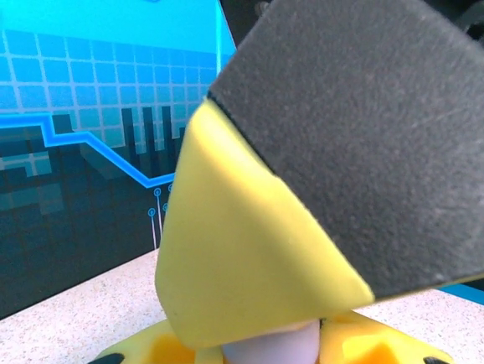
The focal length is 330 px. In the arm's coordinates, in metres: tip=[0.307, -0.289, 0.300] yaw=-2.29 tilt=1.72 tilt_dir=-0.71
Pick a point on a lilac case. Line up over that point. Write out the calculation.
Lilac case: pixel (272, 361)
Where the gripper would land: below the picture
Offset right in the picture ≈ 0.000 m
Offset up in the picture ≈ -0.030 m (measured parallel to the ground, though from here the point appears above the landing spot)
Picture right, in the arm's axes = (cos(yaw), sin(yaw)) = (cos(-2.29), sin(-2.29)) = (-0.659, -0.752)
Picture up, in the arm's axes = (-sin(yaw), cos(yaw)) = (0.752, -0.659)
Move = offset right × picture right + offset up × picture up = 0.000 × (-0.659, -0.752) + (-0.030) × (0.752, -0.659) = (-0.023, 0.020) m
New position = tip + move = (0.307, -0.289) + (-0.023, 0.020) = (0.284, -0.269) m
Distance to move = √((-0.023)² + 0.020²) = 0.030 m
Lined up to begin with (within 0.02 m)? 0.030 ≥ 0.02, so no
